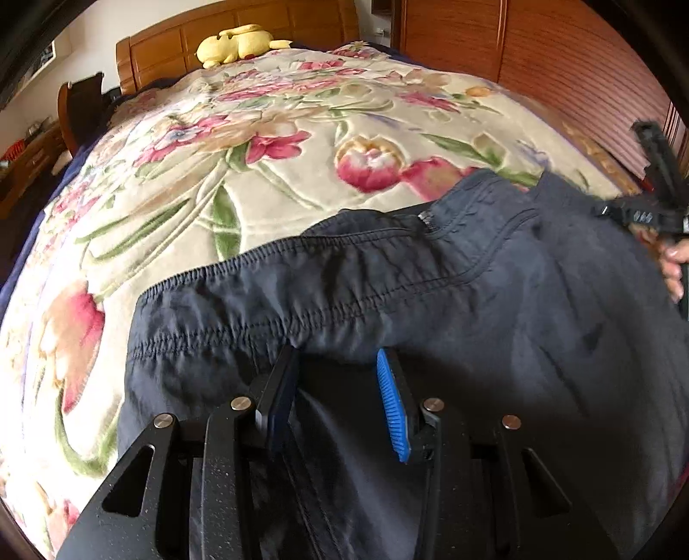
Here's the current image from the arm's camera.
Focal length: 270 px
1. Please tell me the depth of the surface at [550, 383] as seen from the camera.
approximately 10.1 cm
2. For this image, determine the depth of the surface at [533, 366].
approximately 10.9 cm
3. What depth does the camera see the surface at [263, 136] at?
approximately 32.6 cm
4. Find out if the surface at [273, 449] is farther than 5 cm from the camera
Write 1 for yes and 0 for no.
1
